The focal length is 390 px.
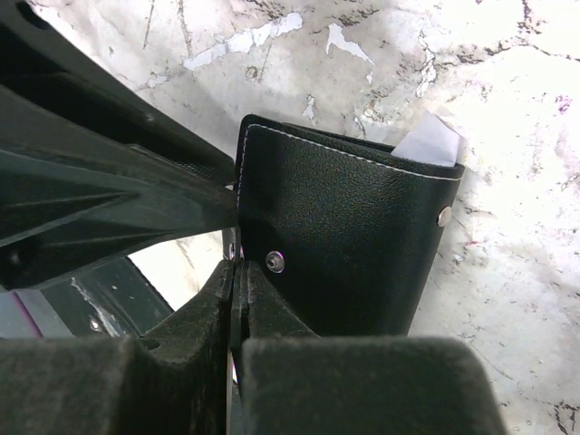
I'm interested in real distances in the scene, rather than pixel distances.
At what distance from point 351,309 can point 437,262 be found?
0.034m

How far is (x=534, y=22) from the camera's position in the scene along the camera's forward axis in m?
0.110

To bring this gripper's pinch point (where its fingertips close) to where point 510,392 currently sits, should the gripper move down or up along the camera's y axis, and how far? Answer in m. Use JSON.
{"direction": "down", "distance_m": 0.041}

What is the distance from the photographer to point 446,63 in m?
0.123

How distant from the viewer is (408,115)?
0.437 ft

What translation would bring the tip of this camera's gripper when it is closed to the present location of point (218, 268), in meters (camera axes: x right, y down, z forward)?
(-0.005, -0.002, -0.016)

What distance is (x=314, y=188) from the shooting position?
13.4 centimetres

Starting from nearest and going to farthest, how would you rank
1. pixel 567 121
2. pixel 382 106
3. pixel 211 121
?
pixel 567 121, pixel 382 106, pixel 211 121

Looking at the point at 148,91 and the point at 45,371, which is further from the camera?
the point at 148,91

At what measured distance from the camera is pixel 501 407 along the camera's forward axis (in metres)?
0.143

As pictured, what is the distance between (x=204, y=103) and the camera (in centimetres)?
17.7

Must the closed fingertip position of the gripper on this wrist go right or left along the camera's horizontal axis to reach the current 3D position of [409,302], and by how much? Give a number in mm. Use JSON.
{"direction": "right", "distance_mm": 59}

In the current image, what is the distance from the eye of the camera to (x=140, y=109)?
0.122 metres

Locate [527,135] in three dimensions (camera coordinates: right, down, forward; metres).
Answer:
(0.068, -0.023, 0.118)

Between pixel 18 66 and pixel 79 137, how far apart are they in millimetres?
30

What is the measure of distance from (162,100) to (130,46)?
34mm

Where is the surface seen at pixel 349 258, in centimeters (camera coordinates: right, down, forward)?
(2.0, 1.4, 13.4)

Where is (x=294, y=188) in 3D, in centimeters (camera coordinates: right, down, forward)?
(0.1, -1.0, 13.8)

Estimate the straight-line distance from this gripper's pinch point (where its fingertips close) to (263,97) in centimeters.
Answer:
7.0

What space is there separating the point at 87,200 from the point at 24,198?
0.71 inches

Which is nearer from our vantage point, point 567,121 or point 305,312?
point 567,121

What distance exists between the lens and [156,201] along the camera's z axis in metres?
0.119

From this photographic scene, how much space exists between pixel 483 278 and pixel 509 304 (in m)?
0.011

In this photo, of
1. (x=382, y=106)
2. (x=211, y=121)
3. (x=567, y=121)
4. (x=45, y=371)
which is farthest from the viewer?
(x=211, y=121)

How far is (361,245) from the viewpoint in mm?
131

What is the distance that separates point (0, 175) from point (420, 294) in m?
0.135

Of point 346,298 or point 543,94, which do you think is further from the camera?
point 346,298
